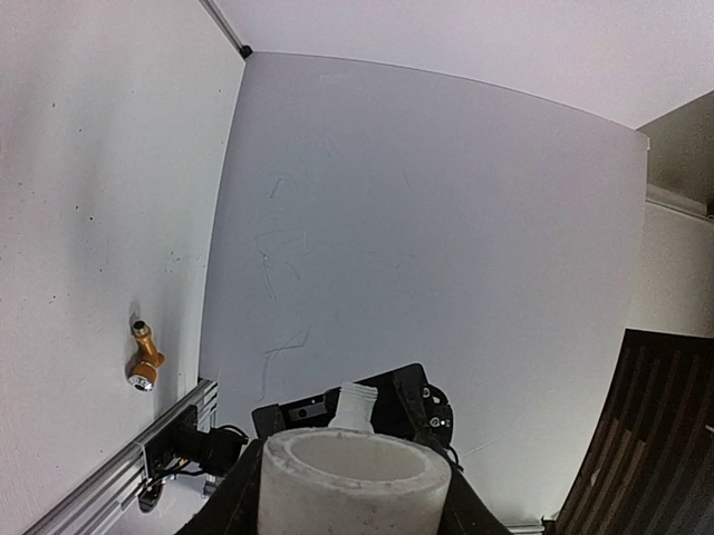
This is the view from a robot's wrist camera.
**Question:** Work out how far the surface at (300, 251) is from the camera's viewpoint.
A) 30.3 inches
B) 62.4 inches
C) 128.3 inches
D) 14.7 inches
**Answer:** A) 30.3 inches

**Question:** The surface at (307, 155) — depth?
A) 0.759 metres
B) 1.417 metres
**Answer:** A) 0.759 metres

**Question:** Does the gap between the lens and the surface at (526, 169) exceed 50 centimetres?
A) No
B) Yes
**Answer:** B) Yes

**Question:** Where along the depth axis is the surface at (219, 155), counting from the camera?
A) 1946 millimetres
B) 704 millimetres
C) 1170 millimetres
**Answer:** B) 704 millimetres

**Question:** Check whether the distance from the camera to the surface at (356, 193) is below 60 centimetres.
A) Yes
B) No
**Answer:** B) No

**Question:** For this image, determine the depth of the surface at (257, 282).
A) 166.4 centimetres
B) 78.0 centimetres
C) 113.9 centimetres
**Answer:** B) 78.0 centimetres

